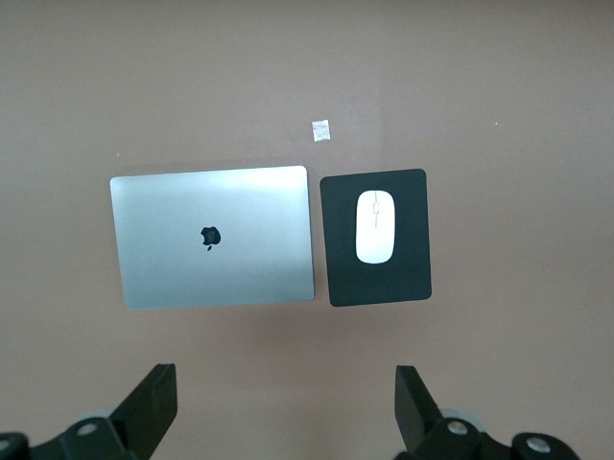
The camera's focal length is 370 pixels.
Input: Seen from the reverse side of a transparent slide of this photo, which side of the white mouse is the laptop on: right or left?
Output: right
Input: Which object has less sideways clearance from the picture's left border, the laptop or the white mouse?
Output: the laptop
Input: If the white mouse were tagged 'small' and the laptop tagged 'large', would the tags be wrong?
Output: no
